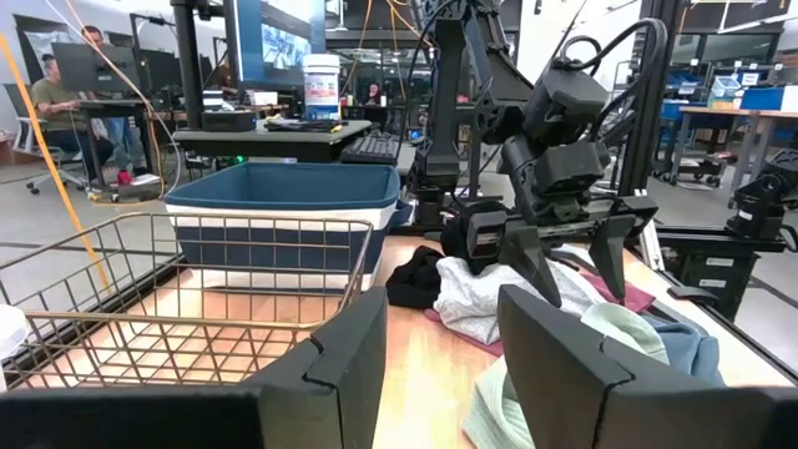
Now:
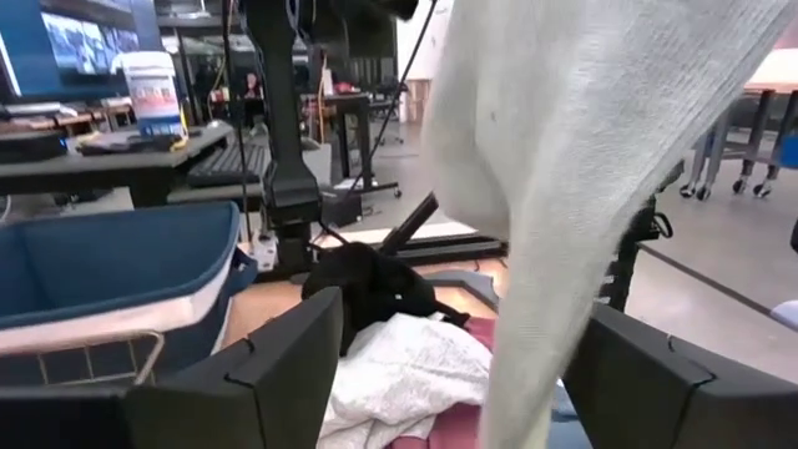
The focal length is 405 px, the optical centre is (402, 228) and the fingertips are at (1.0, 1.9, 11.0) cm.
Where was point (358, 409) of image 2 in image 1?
[489, 303]
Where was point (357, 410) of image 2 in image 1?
[488, 303]
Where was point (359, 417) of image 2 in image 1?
[489, 309]
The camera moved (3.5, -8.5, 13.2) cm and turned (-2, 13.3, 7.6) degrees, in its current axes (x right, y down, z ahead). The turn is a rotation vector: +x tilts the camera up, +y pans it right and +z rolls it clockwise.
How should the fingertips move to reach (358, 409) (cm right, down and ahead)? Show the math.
Same point in image 1: (489, 303)
Lens distortion: small
Corrected for the turn = (489, 303) rotated by (2, -13.3, -7.6) degrees = (402, 281)
Disparity in y = 281 - 409 = -128 px
Pixels from centre = 281 - 228 = 53 px
Depth = (focal length · move down - pixels from centre · move ahead) / disparity = (405 · (-8.5) - 53 · 13.2) / (-128) = (-3442.5 - 699.6) / (-128) = -4142.1 / (-128) = 32.4 cm
Right of the camera = (x - centre x) · depth / focal length = (358 - 402) · 32.4 / 405 = -3.5 cm
Down from the camera = (y - centre y) · depth / focal length = (409 - 228) · 32.4 / 405 = 14.5 cm
Offset = (right, down, depth) - fingertips = (-3.5, 14.5, 32.4) - (1.0, 1.9, 11.0) = (-4.5, 12.6, 21.4) cm
If I closed now, would that point be between the fingertips? no
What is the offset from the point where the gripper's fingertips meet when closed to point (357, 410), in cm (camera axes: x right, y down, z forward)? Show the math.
Same point in image 1: (488, 303)
Lens distortion: small
Corrected for the turn = (488, 303) rotated by (2, -13.3, -7.6) degrees = (401, 281)
Disparity in y = 281 - 410 = -129 px
Pixels from centre = 281 - 228 = 53 px
Depth = (focal length · move down - pixels from centre · move ahead) / disparity = (405 · (-8.5) - 53 · 13.2) / (-129) = (-3442.5 - 699.6) / (-129) = -4142.1 / (-129) = 32.1 cm
Right of the camera = (x - centre x) · depth / focal length = (357 - 402) · 32.1 / 405 = -3.6 cm
Down from the camera = (y - centre y) · depth / focal length = (410 - 228) · 32.1 / 405 = 14.4 cm
Offset = (right, down, depth) - fingertips = (-3.6, 14.4, 32.1) - (1.0, 1.9, 11.0) = (-4.6, 12.5, 21.1) cm
If I closed now, would that point be between the fingertips? no
